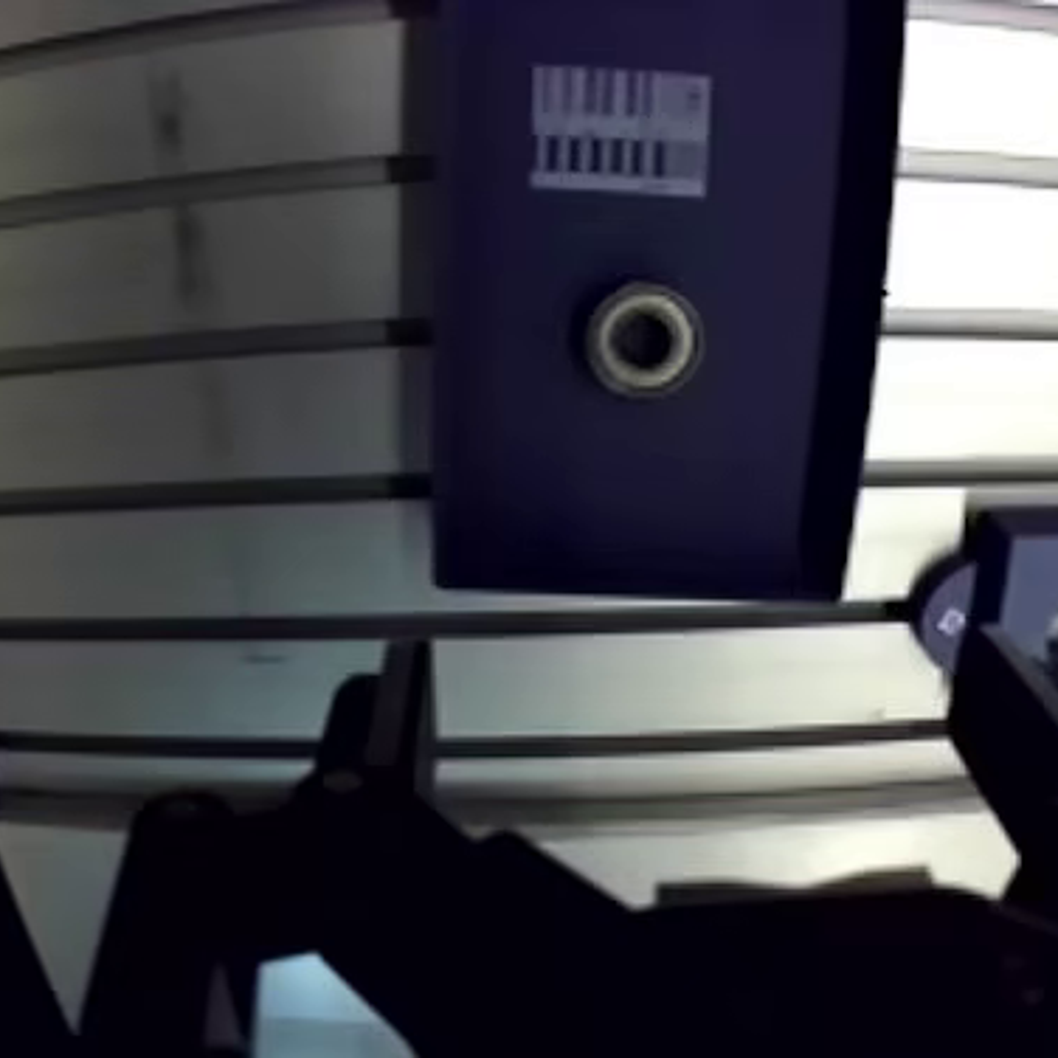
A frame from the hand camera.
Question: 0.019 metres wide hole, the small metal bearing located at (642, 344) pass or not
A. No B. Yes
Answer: A.

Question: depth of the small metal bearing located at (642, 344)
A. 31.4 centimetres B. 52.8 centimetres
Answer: A.

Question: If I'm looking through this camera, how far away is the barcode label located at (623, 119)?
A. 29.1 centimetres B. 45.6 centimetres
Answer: A.

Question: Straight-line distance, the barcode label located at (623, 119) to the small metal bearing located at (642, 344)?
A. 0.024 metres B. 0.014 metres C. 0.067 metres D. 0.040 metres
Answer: C.

